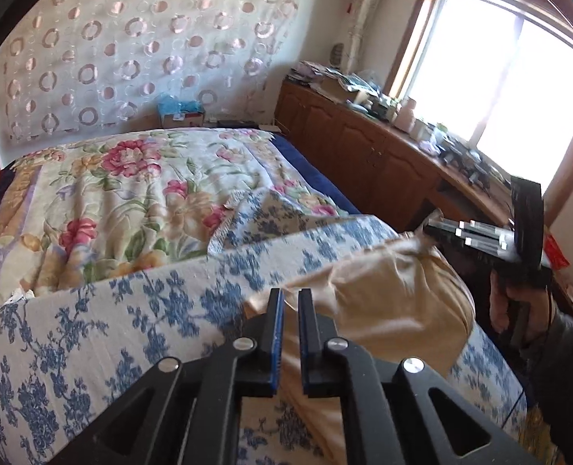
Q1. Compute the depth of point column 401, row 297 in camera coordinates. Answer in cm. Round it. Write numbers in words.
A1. twenty-two centimetres

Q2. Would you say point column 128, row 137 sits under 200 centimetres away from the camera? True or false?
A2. true

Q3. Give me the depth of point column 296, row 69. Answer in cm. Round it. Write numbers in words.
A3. one hundred seventy-five centimetres

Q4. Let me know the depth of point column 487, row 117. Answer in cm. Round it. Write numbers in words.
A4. one hundred six centimetres

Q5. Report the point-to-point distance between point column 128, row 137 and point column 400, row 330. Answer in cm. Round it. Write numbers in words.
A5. one hundred twenty-two centimetres

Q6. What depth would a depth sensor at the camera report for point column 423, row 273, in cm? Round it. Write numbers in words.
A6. twenty-four centimetres

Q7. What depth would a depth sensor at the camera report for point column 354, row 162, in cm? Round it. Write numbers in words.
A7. one hundred fifty centimetres

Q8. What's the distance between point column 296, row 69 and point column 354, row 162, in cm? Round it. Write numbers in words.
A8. one hundred three centimetres

